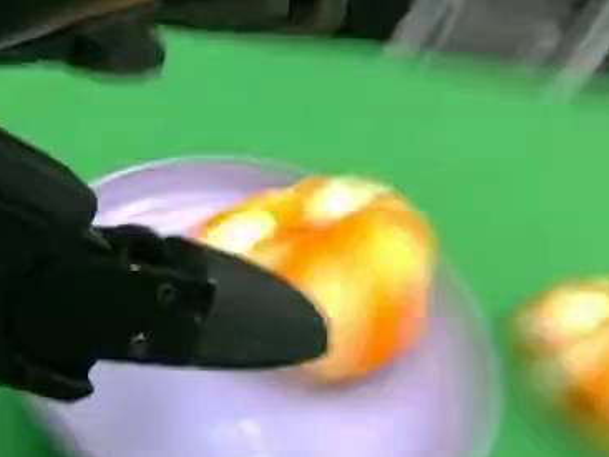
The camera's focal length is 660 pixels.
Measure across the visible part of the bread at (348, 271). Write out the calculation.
Real size ≈ 10.5 cm
Edges: (280, 189), (409, 345)
Size in the image = √((409 - 280)² + (345 - 189)²) = 202 px
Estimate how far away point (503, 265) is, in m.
0.37
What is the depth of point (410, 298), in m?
0.29
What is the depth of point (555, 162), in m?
0.49
